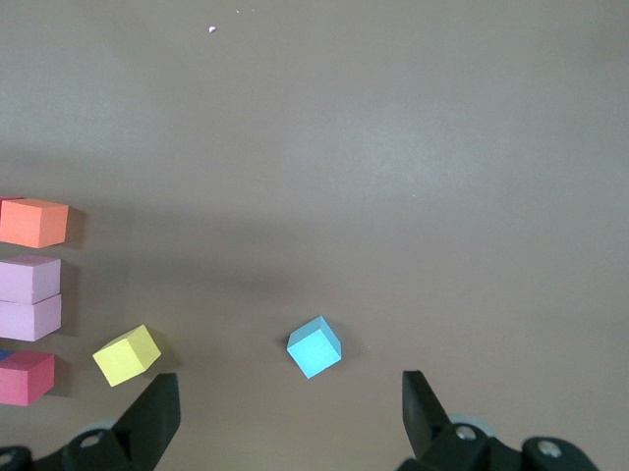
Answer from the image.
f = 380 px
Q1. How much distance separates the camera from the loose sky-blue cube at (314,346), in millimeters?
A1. 571

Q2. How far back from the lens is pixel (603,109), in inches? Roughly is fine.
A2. 22

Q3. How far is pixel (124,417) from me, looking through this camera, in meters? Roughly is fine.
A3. 0.12

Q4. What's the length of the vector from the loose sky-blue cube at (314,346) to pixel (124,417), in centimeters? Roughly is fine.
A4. 47

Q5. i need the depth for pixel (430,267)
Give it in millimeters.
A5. 606

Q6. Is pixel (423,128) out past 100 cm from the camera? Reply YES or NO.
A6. NO

